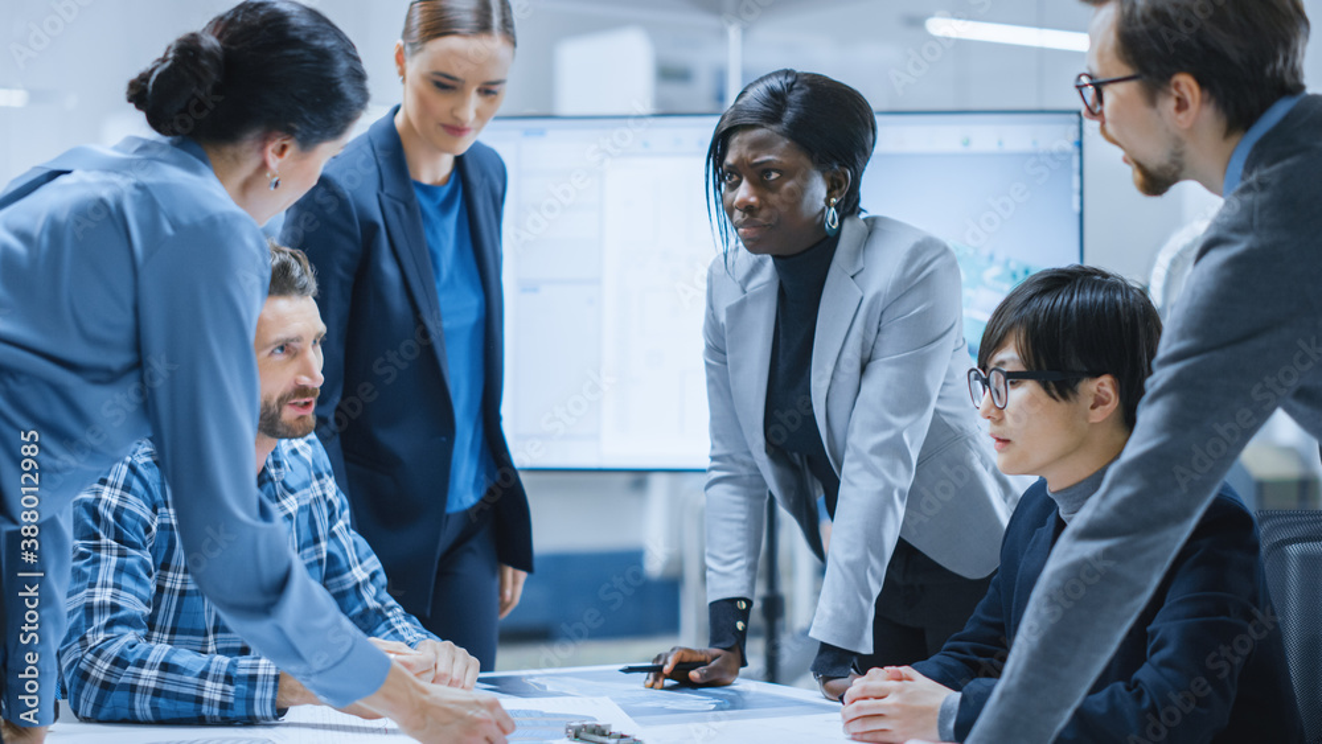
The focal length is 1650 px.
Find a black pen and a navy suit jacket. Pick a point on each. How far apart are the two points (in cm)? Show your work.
Black pen: at (661, 668), depth ≈ 206.5 cm
Navy suit jacket: at (401, 356), depth ≈ 237.0 cm
Offset in the image plane ≈ 54.3 cm
Depth offset = 237.0 - 206.5 = 30.5 cm
Total distance = sqrt(offset in the image plane^2 + depth offset^2) = sqrt(54.3^2 + 30.5^2) = 62.3 cm
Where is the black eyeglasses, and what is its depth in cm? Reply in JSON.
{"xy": [1004, 379], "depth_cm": 187.4}
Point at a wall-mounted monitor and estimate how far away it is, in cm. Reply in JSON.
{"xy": [657, 255], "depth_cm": 325.6}
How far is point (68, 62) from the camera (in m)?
3.134
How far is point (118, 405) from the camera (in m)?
1.609
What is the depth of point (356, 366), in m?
2.364
